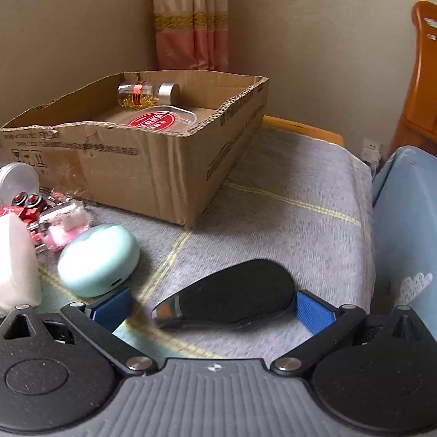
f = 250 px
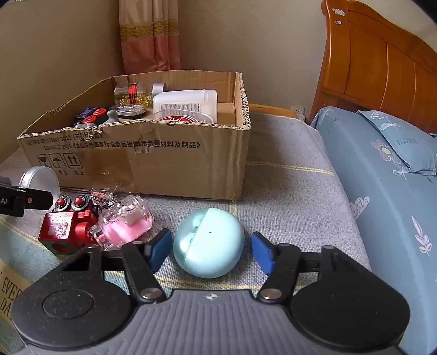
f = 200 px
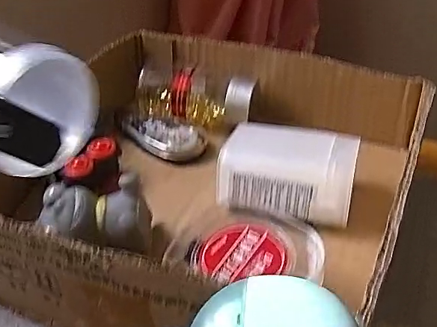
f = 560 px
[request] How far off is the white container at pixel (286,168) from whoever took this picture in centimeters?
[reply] 32.8
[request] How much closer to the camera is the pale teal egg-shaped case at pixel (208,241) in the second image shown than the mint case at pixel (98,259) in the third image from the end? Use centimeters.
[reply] 2.1
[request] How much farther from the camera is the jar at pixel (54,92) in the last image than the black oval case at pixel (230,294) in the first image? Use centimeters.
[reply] 6.9
